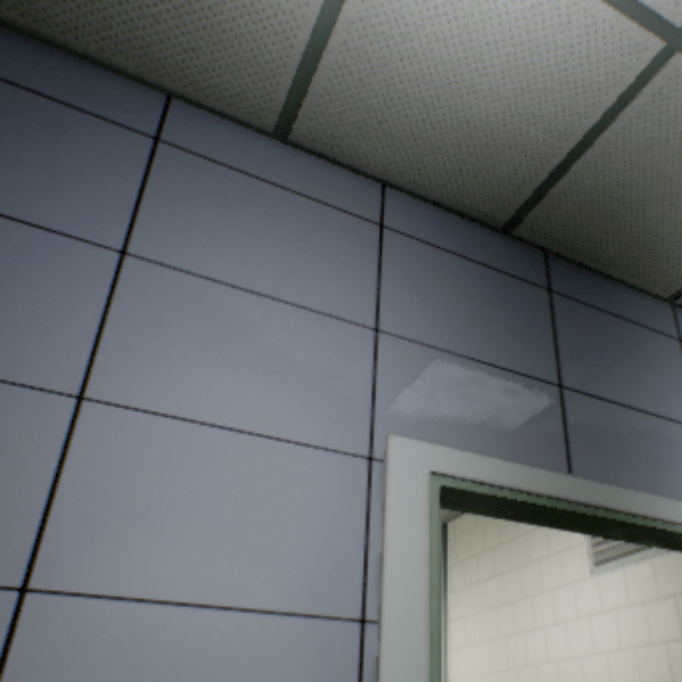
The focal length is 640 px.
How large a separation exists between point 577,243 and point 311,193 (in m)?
1.20

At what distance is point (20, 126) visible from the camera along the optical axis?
2.13m

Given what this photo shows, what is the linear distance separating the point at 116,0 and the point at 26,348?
43.8 inches

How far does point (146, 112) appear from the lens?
2.35m

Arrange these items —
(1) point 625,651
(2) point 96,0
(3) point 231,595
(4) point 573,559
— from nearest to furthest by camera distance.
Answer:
1. (3) point 231,595
2. (2) point 96,0
3. (1) point 625,651
4. (4) point 573,559

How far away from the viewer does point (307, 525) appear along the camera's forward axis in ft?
5.87

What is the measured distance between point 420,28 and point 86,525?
1.73m

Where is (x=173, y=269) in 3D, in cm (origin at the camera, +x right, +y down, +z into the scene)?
(-49, -20, 207)

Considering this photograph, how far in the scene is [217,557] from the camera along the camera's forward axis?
1662 mm

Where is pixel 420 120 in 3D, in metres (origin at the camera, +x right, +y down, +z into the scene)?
(0.30, -0.78, 2.36)

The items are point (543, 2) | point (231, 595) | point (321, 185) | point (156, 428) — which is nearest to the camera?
point (231, 595)

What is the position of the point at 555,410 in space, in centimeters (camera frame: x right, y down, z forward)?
(85, 28, 238)

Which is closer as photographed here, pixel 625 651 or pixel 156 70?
pixel 156 70

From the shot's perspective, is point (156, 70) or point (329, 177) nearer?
point (156, 70)

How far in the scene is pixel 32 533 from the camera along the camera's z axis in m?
1.56

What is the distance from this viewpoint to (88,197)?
2.09 metres

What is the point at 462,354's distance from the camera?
7.69 ft

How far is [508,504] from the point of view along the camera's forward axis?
2124 millimetres

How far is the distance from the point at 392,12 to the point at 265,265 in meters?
0.87

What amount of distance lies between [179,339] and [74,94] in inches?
35.7

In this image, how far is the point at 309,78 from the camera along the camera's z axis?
230cm

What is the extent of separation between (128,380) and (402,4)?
1376 mm

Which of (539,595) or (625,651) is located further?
(539,595)
